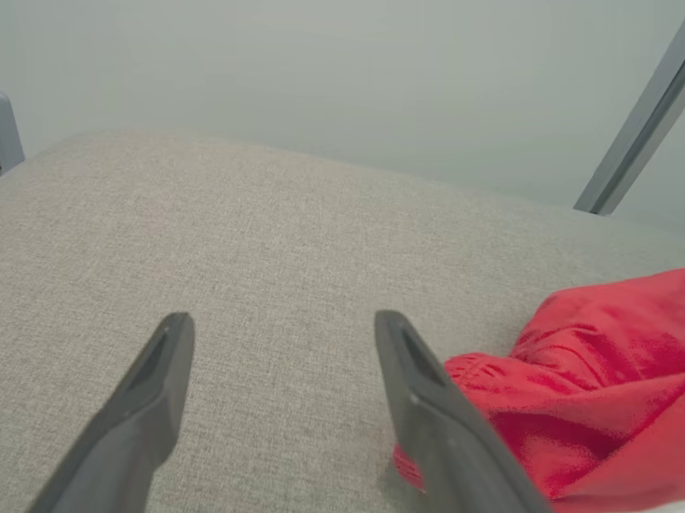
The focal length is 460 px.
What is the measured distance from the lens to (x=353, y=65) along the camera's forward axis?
66.6cm

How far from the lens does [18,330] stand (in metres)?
0.212

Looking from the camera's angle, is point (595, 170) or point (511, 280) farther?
point (595, 170)

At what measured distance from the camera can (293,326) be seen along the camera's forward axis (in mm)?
242

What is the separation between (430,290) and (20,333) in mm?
229

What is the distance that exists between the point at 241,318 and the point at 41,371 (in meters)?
0.099

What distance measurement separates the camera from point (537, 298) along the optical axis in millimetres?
303

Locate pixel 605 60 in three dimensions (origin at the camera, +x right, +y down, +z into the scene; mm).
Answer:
(339, -254, 640)

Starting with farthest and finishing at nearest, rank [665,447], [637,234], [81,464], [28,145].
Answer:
[28,145] → [637,234] → [665,447] → [81,464]

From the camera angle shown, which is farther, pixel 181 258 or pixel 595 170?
pixel 595 170

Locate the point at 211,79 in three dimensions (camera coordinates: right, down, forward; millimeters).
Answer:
(-197, -265, 691)

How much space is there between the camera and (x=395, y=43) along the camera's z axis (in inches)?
25.43

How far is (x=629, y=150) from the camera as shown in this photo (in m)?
0.715

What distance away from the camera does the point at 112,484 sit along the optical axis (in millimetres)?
61

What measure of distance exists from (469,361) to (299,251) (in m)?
0.149

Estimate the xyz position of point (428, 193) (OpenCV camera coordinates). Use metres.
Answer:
(0.075, -0.055, 0.422)

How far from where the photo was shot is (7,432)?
0.563 ft

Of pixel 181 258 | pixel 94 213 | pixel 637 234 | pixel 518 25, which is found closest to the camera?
pixel 181 258

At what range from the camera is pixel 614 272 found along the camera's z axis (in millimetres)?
351

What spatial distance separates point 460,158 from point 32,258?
2.015 ft

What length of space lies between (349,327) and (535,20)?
1.814ft

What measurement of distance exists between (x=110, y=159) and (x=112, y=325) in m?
0.205

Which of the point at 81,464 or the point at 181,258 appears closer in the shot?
the point at 81,464
